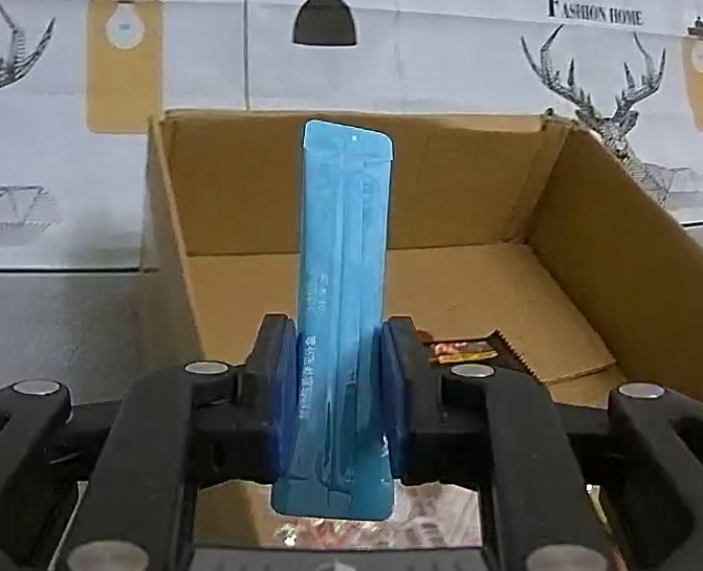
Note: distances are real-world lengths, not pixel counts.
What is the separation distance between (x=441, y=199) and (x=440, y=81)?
0.658ft

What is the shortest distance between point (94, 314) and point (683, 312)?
1.141 feet

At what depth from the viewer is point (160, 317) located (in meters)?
0.372

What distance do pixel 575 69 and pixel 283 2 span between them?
0.300 m

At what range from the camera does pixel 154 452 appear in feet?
0.276

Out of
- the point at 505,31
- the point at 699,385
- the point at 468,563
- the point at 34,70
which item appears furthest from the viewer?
the point at 505,31

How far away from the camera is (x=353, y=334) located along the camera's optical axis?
14.8 centimetres

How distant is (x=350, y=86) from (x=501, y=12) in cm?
17.3

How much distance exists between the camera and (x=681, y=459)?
81 millimetres

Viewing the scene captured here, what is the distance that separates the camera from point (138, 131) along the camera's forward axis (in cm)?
56.4

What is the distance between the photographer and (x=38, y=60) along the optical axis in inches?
21.21

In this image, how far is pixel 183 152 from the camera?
42.0cm

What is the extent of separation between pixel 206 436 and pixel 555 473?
0.147 feet

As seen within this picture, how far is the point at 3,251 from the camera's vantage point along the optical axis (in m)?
0.477

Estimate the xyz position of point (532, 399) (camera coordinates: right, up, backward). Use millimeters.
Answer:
(24, -15, -100)

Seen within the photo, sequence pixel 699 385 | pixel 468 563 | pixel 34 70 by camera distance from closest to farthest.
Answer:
1. pixel 468 563
2. pixel 699 385
3. pixel 34 70

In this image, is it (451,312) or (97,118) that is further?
(97,118)

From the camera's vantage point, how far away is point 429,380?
117mm

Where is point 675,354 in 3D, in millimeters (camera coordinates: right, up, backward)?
(187, -45, -426)

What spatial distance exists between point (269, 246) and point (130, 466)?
1.358ft

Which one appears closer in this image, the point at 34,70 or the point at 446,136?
the point at 446,136

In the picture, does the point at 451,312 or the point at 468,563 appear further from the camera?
the point at 451,312

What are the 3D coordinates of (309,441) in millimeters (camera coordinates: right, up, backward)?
(-8, -29, -142)
